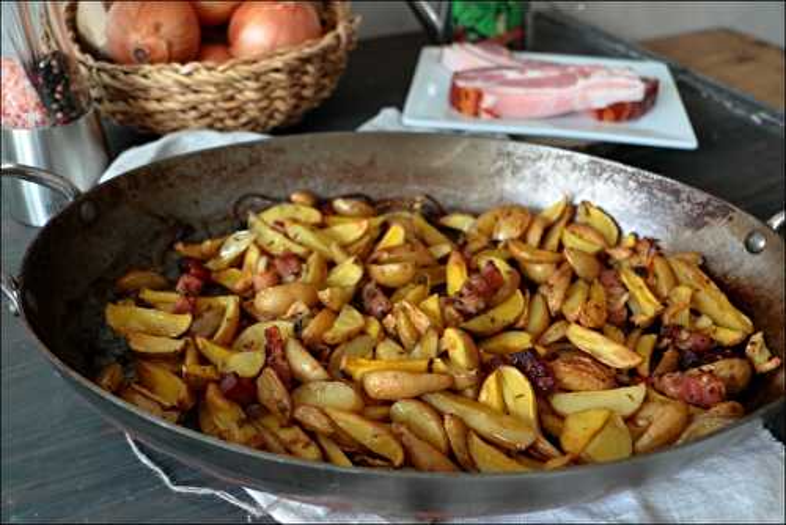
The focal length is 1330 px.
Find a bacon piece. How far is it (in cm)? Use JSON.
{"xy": [543, 90], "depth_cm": 99.2}
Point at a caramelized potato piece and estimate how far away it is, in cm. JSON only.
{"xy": [484, 420], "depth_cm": 70.3}
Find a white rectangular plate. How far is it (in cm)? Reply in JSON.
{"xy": [566, 126], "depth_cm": 98.3}
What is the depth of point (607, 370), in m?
0.751
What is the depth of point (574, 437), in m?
0.700
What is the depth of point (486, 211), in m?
0.897
